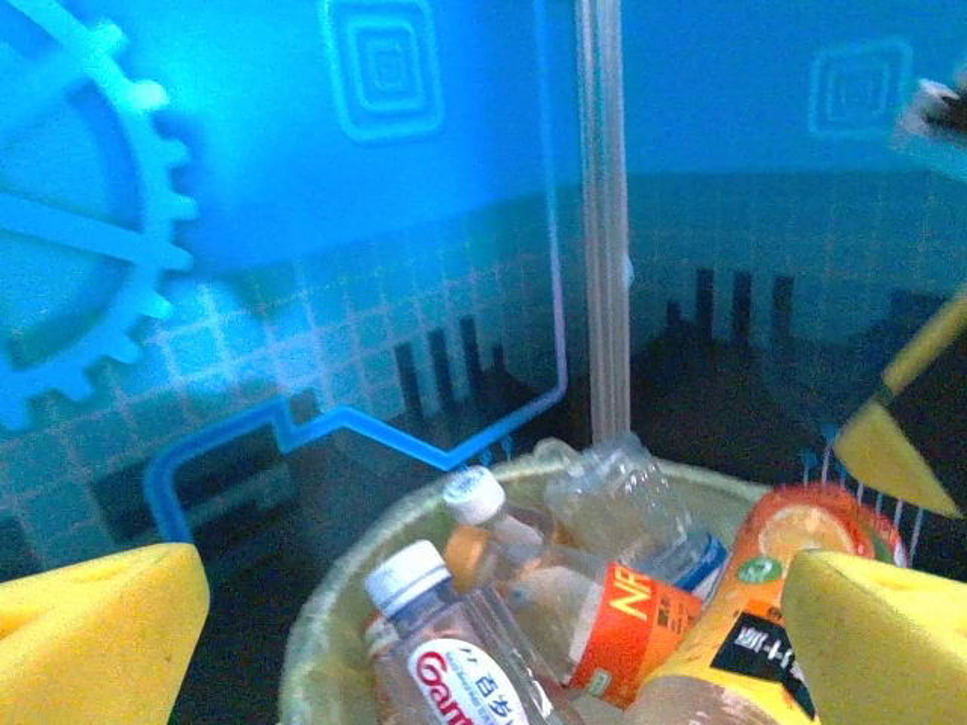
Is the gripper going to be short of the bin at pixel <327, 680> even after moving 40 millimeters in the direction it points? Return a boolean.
true
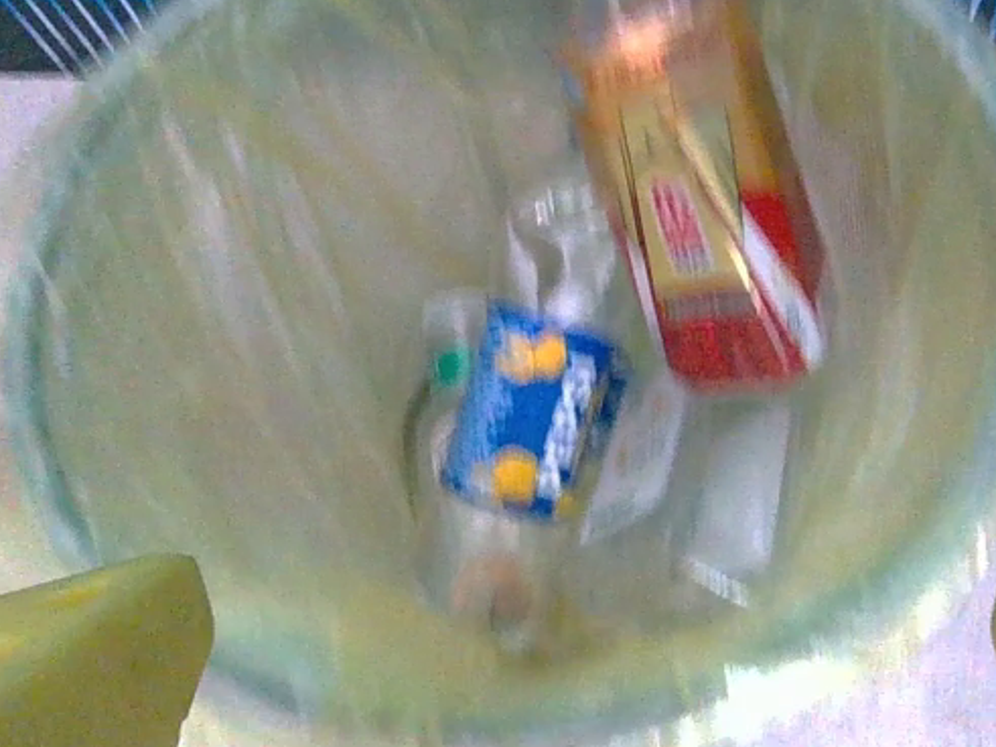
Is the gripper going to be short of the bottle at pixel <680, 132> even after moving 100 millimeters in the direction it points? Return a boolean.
true
